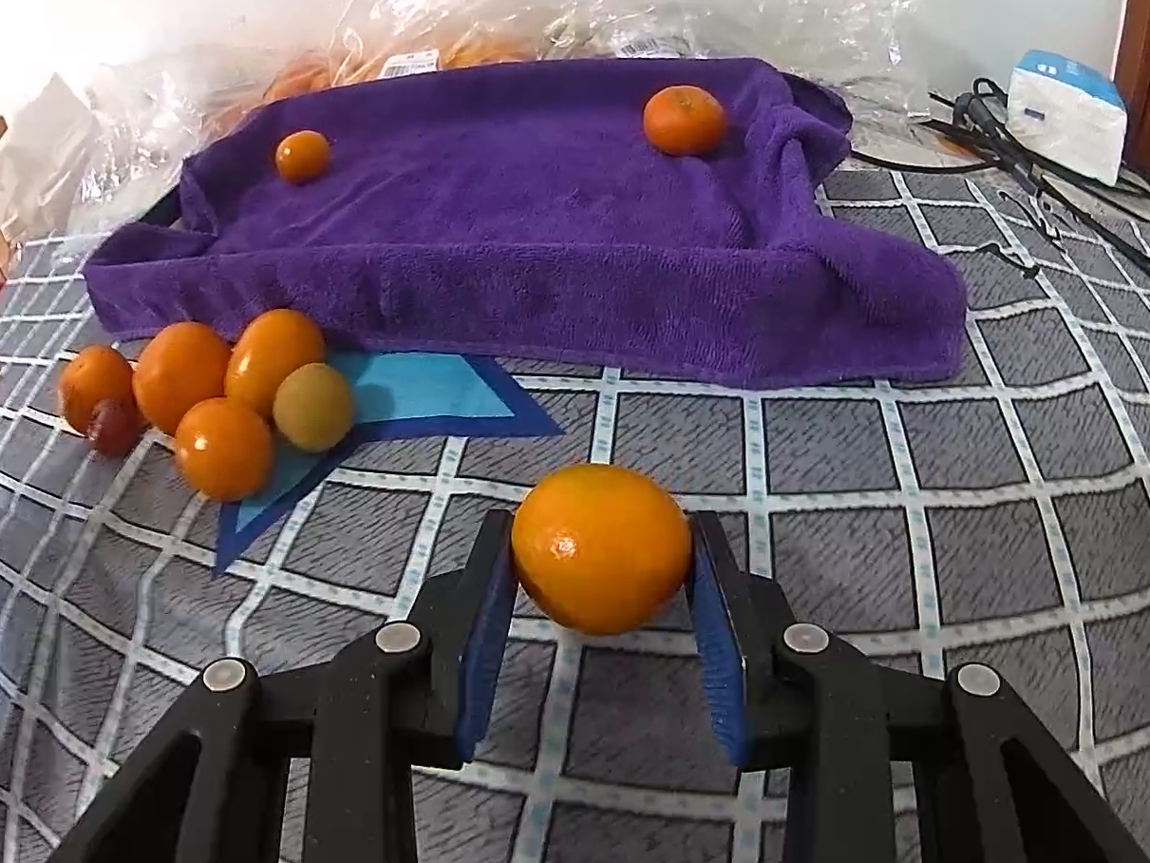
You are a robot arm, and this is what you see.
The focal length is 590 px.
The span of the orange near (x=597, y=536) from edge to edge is 3.3 cm.
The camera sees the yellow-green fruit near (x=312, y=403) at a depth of 15.8 cm.
